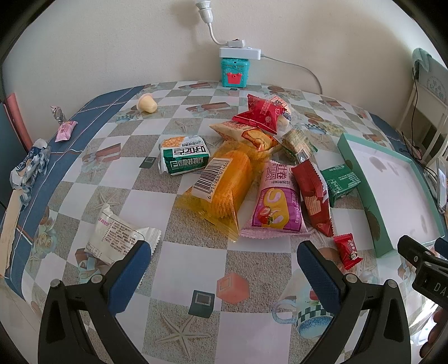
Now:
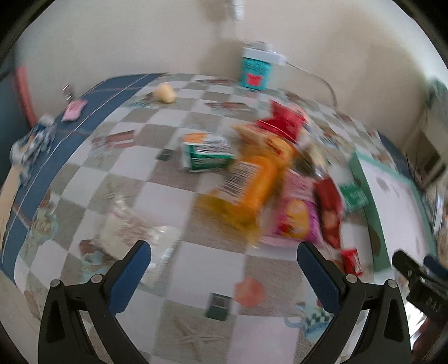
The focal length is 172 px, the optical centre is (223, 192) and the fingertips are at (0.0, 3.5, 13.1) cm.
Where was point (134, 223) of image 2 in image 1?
[119, 228]
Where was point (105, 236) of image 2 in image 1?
[95, 243]
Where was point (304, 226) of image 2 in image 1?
[284, 214]
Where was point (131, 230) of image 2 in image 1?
[117, 234]
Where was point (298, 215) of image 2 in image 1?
[276, 204]
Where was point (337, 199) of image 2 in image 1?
[318, 183]
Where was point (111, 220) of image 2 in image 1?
[100, 227]
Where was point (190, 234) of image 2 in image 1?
[172, 234]
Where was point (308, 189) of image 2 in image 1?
[286, 176]
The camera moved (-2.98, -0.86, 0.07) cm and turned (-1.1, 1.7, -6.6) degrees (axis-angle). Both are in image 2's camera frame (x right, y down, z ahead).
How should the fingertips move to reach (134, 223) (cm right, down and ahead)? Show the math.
In image 1: (119, 228)
Lens distortion: too large to triangulate
Depth by eye ~ 14.9 cm
Right of the camera ~ -8.6 cm
Down from the camera ~ 3.0 cm
From the fingertips = (right, down, depth) - fingertips = (-8.6, 3.0, 14.9) - (0.0, 3.5, 13.1) = (-8.6, -0.5, 1.8) cm
Would the fingertips close on that exact spot? no
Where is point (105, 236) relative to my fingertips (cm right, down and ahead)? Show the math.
In image 1: (95, 243)
Lens distortion: too large to triangulate
Depth by eye ~ 13.5 cm
Right of the camera ~ -11.5 cm
Down from the camera ~ 4.3 cm
From the fingertips = (right, down, depth) - fingertips = (-11.5, 4.3, 13.5) - (0.0, 3.5, 13.1) = (-11.5, 0.8, 0.4) cm
Would the fingertips close on that exact spot? no
